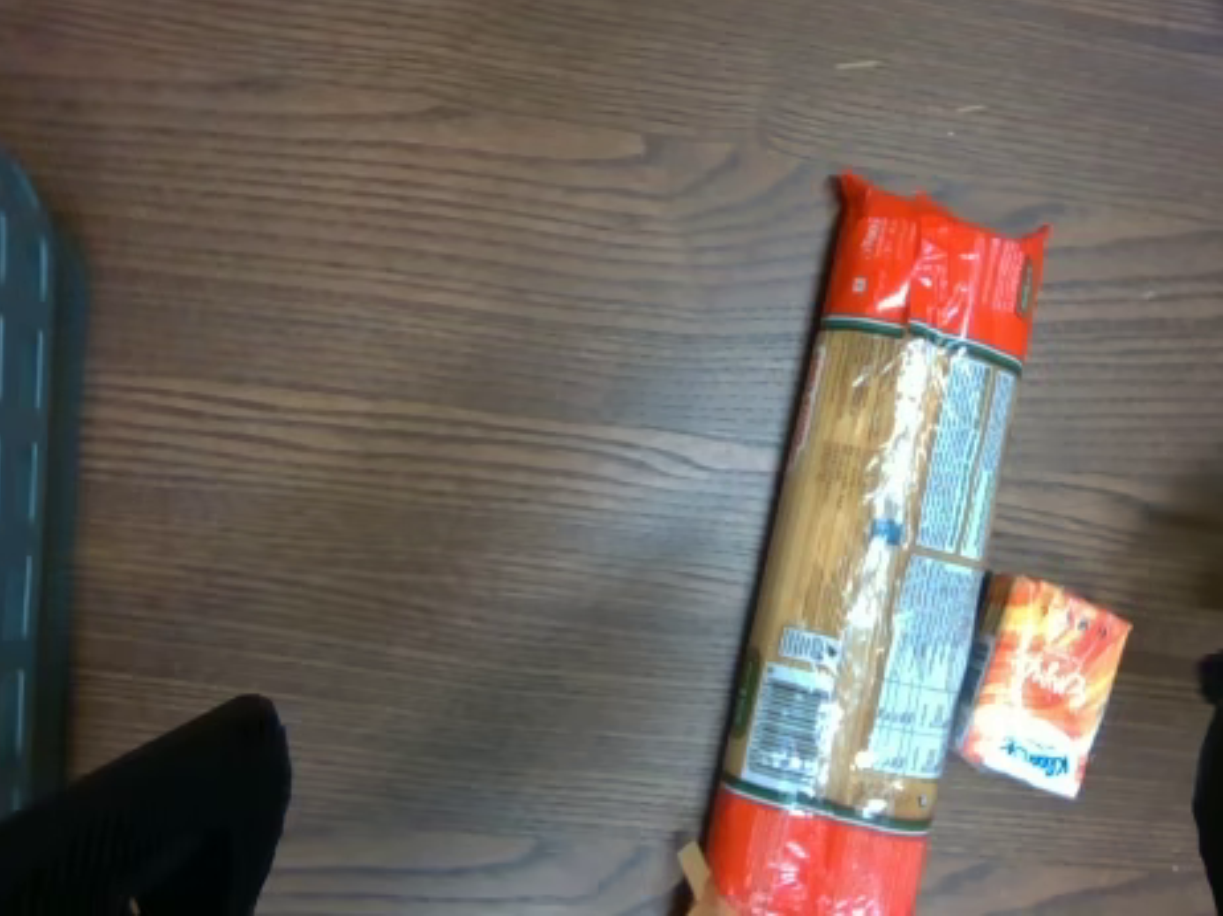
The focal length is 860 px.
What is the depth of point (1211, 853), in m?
0.089
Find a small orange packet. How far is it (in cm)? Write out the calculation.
Pixel: (1052, 641)
Edge pixels: (1008, 773), (1065, 589)
Span in pixels = √((1065 − 1008)² + (773 − 589)²) = 193 px
Real span ≈ 7.3 cm
Distance = focal length × real span / span in pixels = 860 × 7.3 / 193 = 32.5 cm
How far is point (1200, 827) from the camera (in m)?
0.091
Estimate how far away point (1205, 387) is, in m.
0.380
